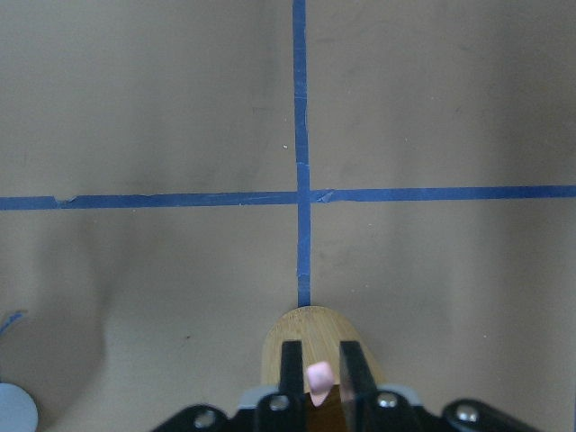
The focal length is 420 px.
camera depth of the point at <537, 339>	35 centimetres
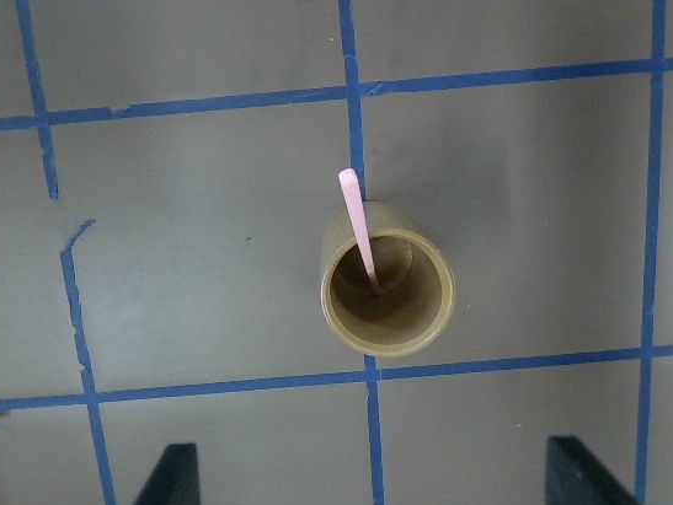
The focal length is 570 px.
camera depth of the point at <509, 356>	49 centimetres
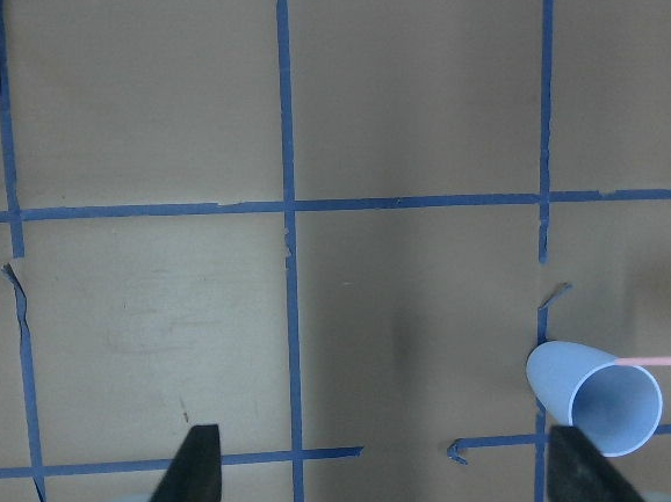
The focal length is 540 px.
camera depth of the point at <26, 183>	47 centimetres
